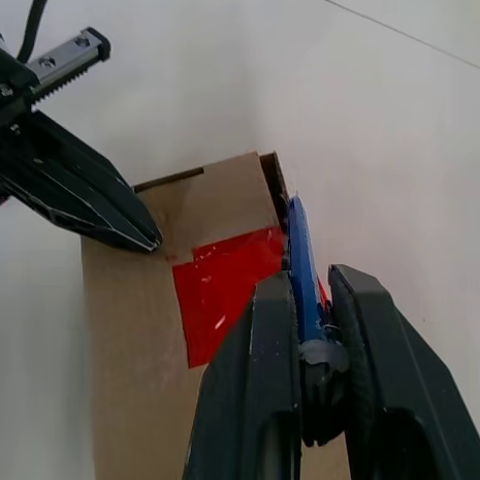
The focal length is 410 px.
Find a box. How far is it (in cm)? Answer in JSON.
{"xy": [146, 386], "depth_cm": 15.0}
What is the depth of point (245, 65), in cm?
31.0
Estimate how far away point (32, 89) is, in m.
0.16
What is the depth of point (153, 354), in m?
0.15
